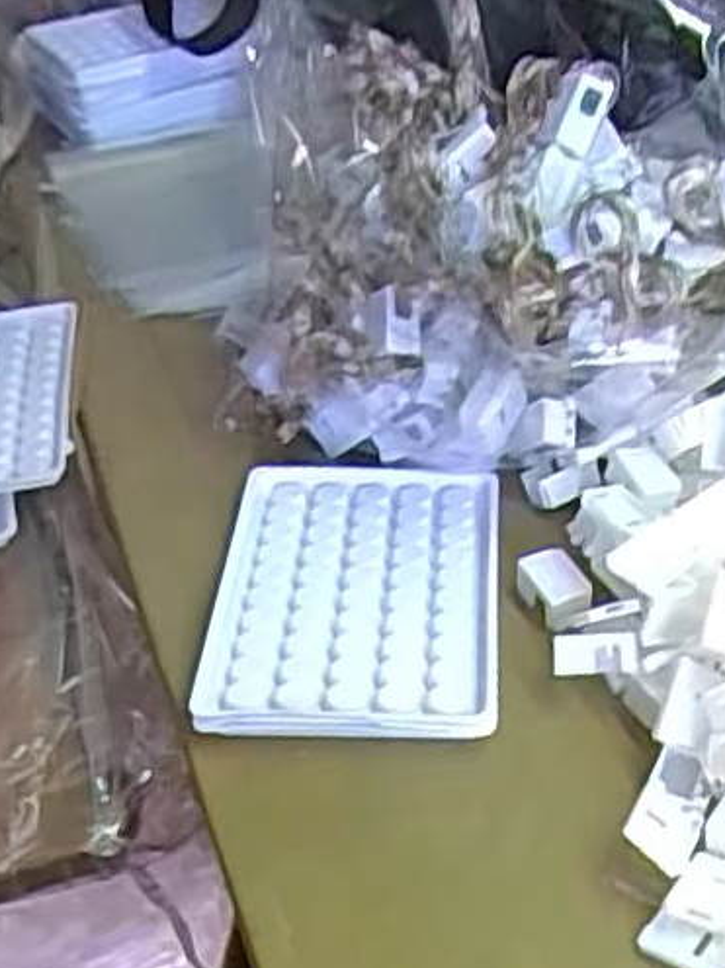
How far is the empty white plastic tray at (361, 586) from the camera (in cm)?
42.5
